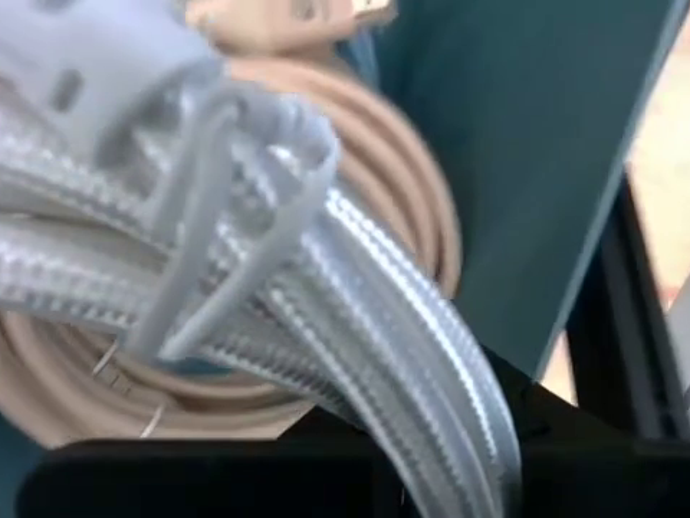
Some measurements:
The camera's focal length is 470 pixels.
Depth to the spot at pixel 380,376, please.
approx. 2.6 inches
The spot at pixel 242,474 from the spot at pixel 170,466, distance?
approx. 0.2 inches
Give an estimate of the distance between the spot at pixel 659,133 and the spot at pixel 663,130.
approx. 0.1 inches
